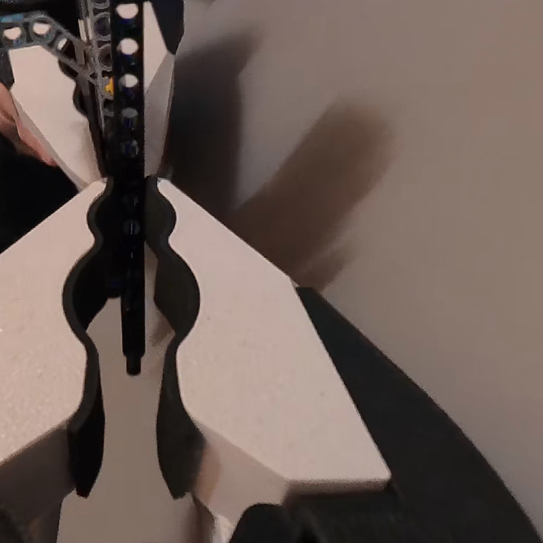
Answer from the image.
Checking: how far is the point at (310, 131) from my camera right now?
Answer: 19.4 cm
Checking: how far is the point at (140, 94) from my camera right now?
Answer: 12.2 cm
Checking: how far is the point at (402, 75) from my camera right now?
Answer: 17.3 cm
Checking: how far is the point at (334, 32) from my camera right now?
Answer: 20.8 cm
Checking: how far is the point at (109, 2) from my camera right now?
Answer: 11.0 cm
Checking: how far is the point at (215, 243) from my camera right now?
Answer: 10.6 cm
